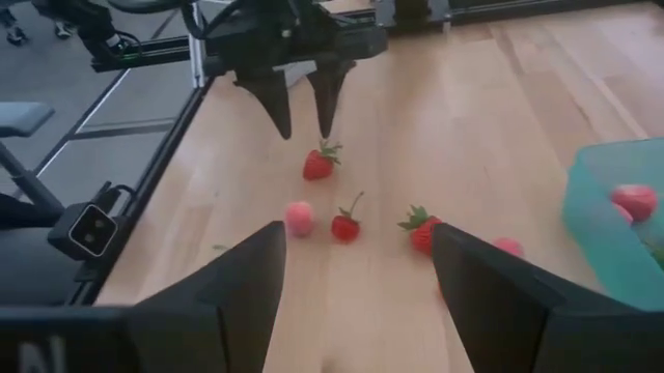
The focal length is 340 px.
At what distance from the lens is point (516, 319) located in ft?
0.215

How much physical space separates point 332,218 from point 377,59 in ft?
1.050

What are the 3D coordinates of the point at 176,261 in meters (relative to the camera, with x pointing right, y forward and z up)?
(-0.161, 0.348, -0.079)

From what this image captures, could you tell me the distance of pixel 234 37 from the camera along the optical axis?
263 millimetres

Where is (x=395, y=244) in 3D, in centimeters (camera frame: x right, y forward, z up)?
(6.1, 32.0, -5.5)

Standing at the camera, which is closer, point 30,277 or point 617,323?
point 617,323

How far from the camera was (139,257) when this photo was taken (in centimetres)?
36.0

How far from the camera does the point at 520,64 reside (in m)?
0.472

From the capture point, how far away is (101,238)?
0.354 meters

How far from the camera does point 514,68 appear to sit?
0.468 metres

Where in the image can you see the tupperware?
[617,208]

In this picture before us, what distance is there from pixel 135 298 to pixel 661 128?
0.571 metres

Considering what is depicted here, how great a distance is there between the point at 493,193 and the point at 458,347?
15.9 centimetres

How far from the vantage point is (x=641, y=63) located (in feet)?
1.409

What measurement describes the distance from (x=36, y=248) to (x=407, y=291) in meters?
0.741

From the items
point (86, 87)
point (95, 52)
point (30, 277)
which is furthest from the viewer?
point (86, 87)

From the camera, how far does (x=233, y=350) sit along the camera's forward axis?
0.209 feet

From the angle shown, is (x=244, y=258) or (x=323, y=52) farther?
(x=323, y=52)
